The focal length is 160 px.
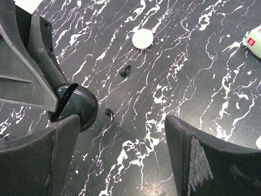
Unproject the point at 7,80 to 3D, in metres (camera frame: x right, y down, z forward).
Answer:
(-0.117, -0.018, 0.150)

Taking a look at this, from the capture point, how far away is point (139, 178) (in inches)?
11.57

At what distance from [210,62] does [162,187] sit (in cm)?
25.4

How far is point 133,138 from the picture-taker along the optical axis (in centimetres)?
32.1

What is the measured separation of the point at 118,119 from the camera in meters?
0.34

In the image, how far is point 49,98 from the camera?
147 mm

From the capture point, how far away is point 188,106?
0.31 m

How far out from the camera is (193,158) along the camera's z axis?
0.09 m

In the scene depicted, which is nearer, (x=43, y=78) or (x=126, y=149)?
(x=43, y=78)

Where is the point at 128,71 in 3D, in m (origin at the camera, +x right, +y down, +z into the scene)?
(-0.006, -0.065, 0.374)

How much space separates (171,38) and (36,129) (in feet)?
1.31

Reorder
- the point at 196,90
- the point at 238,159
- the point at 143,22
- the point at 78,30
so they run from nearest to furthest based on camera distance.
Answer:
the point at 238,159, the point at 196,90, the point at 143,22, the point at 78,30

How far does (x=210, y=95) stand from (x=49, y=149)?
0.957ft

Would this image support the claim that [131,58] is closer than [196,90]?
No

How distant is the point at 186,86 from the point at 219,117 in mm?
84

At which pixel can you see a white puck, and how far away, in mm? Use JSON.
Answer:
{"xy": [142, 39], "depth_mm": 375}

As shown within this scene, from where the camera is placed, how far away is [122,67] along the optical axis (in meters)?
0.38

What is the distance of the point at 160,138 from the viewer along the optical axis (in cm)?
30.5
